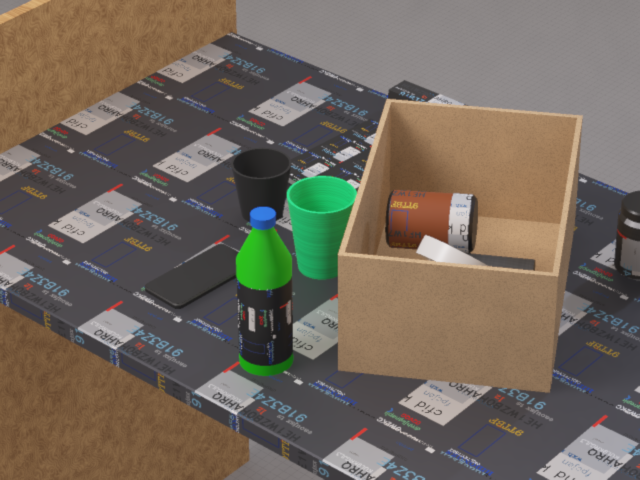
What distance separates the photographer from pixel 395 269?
8.104 feet

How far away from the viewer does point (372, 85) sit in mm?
4970

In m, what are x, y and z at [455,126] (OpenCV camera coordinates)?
(0.180, -0.151, 2.782)

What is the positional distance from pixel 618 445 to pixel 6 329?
42.85 inches

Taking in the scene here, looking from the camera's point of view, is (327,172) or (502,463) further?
(327,172)

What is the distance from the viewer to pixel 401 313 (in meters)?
2.50

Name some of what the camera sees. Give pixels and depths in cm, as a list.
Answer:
- cup (319, 222): 267.0 cm
- can (431, 219): 261.9 cm

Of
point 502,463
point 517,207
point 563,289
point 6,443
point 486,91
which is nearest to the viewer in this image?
point 502,463

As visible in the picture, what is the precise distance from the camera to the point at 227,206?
2882mm

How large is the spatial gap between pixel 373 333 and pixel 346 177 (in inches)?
17.49

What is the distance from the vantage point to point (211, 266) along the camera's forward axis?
274.4 centimetres

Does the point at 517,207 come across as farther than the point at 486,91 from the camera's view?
No

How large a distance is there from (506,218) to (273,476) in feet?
3.54

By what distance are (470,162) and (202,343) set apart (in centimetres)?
46.2

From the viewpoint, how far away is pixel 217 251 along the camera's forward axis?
277.4 cm

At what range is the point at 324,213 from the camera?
8.727 feet

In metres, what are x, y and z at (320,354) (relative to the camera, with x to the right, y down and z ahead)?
(0.001, 0.142, 2.595)

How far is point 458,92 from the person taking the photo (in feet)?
16.20
